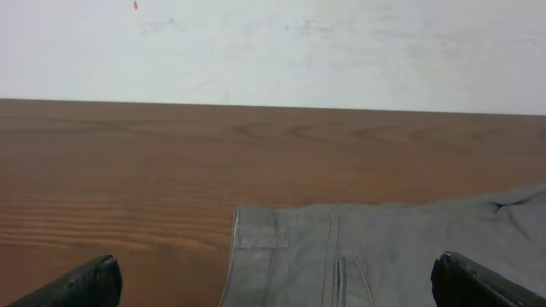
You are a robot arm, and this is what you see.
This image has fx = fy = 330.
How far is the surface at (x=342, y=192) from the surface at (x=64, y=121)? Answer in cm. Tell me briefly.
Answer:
The estimated distance from the surface at (x=64, y=121) to the surface at (x=342, y=192) is 43.9 cm.
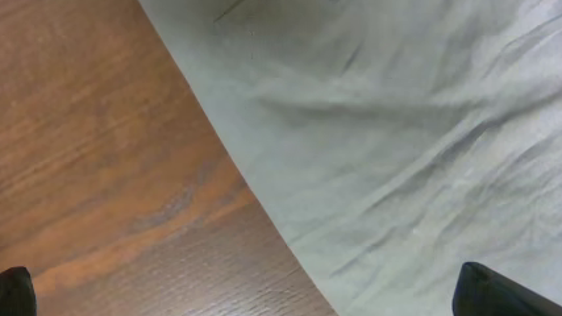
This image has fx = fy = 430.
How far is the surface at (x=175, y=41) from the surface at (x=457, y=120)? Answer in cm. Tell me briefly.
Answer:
The estimated distance from the surface at (x=457, y=120) to the surface at (x=175, y=41) is 17.9 cm.
